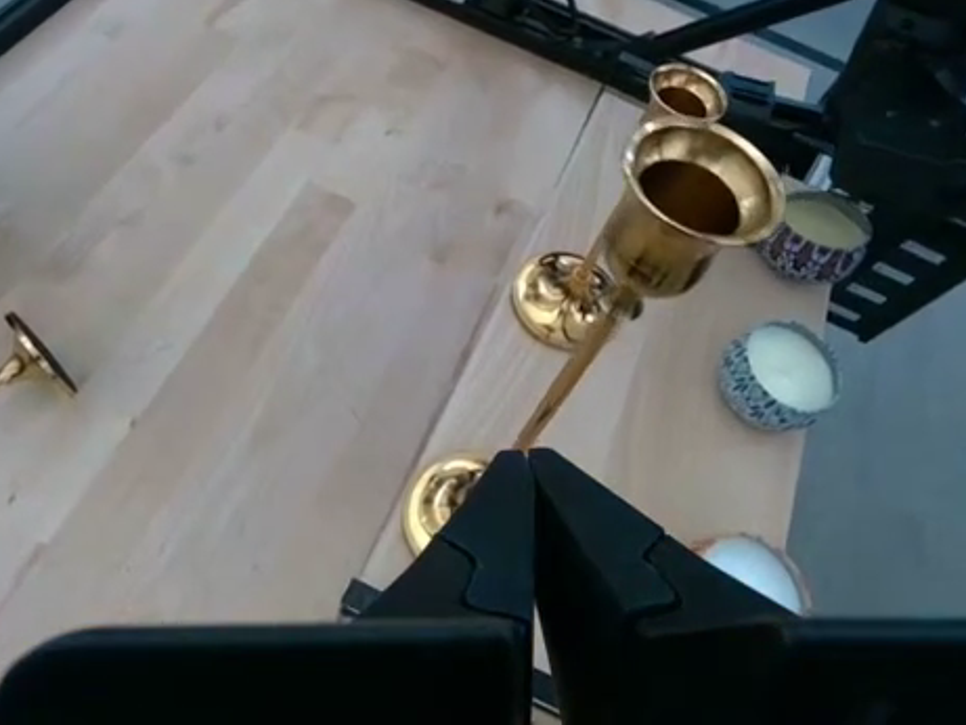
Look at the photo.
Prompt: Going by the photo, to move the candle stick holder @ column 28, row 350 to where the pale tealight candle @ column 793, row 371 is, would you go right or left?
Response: right

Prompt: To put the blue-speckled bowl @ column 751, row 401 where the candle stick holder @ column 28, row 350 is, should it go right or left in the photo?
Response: left

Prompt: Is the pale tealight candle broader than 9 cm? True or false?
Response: false

